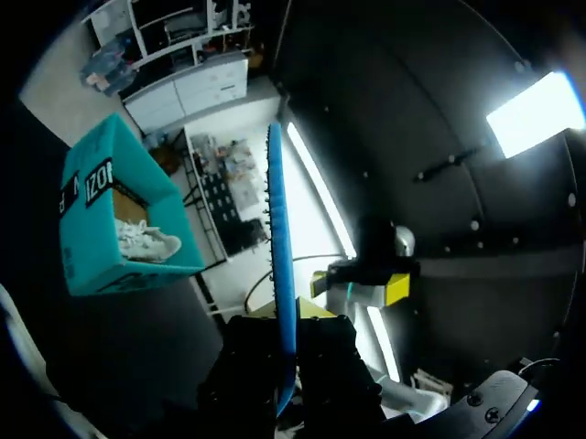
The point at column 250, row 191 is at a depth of 2.83 m.
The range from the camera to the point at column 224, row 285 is 2.80 m.
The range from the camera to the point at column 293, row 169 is 3.46 m.
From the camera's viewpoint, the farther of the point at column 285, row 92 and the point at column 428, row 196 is the point at column 285, row 92.
